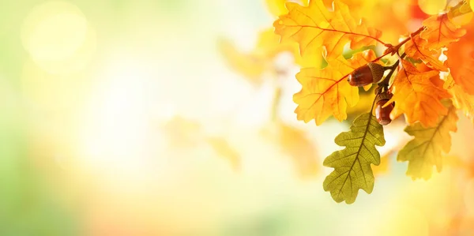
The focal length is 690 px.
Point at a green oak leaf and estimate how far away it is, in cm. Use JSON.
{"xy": [355, 159], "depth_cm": 54.2}
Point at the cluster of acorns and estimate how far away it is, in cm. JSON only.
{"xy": [374, 78], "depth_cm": 51.2}
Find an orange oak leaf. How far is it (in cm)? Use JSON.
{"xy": [329, 89], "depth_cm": 53.3}
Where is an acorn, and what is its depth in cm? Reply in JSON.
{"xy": [366, 74], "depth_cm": 50.9}
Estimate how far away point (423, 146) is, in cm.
58.8
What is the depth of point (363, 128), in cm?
54.3
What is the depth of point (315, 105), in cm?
53.3
